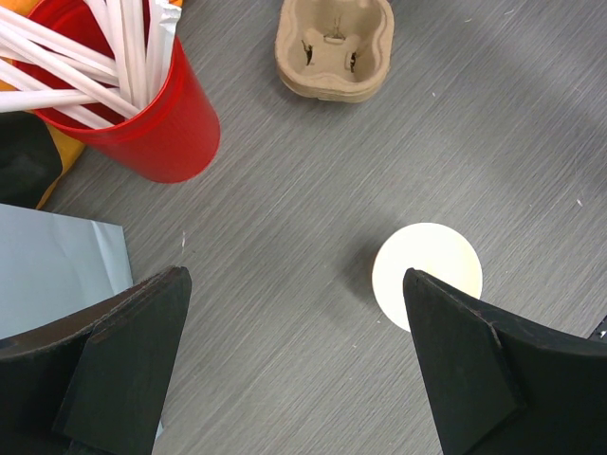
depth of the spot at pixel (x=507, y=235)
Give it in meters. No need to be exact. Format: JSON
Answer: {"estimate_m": 0.39}
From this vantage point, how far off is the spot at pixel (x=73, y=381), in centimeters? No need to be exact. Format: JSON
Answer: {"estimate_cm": 7}
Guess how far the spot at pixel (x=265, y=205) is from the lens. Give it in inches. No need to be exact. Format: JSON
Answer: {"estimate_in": 15}
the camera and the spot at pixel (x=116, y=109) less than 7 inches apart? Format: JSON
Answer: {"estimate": false}
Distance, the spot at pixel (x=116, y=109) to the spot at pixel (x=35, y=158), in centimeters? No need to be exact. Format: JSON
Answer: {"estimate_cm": 11}
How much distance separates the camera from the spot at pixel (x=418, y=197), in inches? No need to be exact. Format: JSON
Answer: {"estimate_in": 15}
